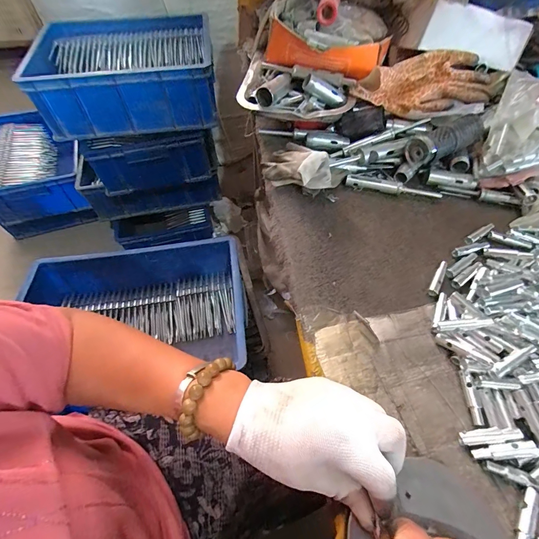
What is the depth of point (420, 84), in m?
0.45
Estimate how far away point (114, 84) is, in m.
0.72
